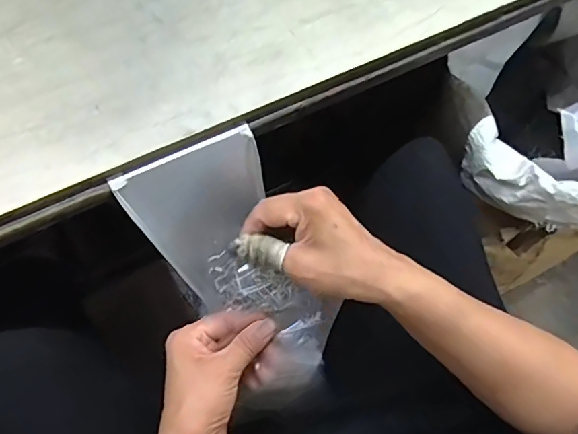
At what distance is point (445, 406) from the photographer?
1.534 ft

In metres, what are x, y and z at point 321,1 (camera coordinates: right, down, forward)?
(0.028, -0.190, 0.425)

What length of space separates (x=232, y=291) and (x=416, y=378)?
0.727 ft

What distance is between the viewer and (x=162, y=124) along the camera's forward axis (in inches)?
14.85

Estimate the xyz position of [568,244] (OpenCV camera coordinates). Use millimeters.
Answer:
(425, 42, 748)

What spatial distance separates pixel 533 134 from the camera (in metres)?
0.75

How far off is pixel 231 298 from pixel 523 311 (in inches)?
38.27

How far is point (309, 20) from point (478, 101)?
253mm

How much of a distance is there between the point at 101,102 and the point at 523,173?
438mm

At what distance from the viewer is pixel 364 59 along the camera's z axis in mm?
413

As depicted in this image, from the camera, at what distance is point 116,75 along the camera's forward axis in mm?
390

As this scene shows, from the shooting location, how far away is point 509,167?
1.827ft

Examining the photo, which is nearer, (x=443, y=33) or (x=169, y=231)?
(x=169, y=231)

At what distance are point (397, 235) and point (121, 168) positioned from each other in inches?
11.76

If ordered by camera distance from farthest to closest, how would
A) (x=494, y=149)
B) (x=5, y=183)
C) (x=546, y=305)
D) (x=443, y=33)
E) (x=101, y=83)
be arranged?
1. (x=546, y=305)
2. (x=494, y=149)
3. (x=443, y=33)
4. (x=101, y=83)
5. (x=5, y=183)

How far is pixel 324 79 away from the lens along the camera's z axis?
0.40m

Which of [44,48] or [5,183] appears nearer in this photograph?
[5,183]

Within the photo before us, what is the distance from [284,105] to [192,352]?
0.21 m

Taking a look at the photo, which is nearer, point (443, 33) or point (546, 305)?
point (443, 33)

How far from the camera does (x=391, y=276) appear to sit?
338 millimetres

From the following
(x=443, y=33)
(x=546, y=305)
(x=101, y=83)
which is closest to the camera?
(x=101, y=83)

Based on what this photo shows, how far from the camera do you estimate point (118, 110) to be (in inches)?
14.95

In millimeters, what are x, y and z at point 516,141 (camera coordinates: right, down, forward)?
(357, -118, 768)
